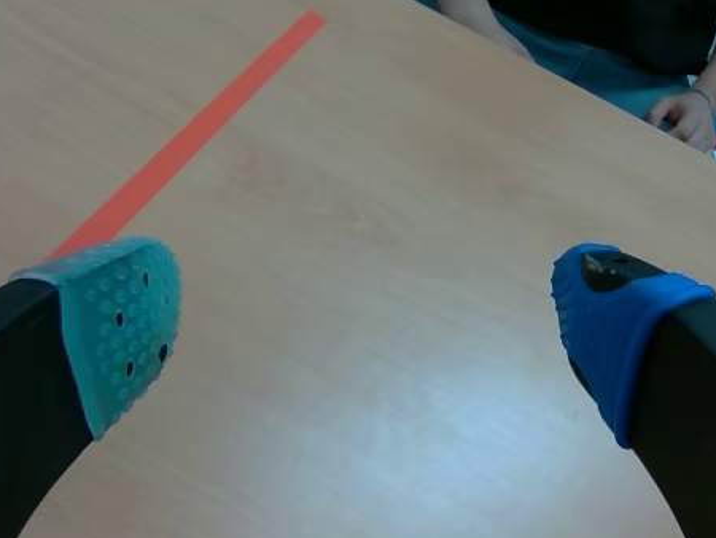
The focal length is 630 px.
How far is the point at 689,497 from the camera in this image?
0.087 meters

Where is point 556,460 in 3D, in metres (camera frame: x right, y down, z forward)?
(0.123, 0.119, 0.377)

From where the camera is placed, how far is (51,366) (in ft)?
0.325

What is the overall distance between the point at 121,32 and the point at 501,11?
0.560m

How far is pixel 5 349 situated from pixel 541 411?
1.167 feet

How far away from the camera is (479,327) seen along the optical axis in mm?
418

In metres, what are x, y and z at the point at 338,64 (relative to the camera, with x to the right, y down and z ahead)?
(-0.016, -0.174, 0.530)

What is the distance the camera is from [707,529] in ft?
0.272

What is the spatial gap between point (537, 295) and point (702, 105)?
502 millimetres

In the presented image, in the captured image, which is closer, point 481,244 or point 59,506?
point 59,506

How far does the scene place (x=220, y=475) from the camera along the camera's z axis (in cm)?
33.4

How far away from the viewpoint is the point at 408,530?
0.337 meters

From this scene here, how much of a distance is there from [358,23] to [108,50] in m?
0.216

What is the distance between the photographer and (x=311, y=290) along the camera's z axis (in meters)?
0.405

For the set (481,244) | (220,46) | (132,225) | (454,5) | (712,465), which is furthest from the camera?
(454,5)

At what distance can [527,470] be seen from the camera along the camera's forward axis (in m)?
0.369

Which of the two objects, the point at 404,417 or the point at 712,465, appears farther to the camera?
the point at 404,417

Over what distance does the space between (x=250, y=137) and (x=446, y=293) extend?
182 millimetres

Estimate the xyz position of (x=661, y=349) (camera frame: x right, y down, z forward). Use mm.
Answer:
(47, 13, 92)

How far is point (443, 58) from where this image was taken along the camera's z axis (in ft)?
1.874

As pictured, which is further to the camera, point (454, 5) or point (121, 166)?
point (454, 5)

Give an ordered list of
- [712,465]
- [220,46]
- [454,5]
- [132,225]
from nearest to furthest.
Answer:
1. [712,465]
2. [132,225]
3. [220,46]
4. [454,5]

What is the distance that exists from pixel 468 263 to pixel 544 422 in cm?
12.3
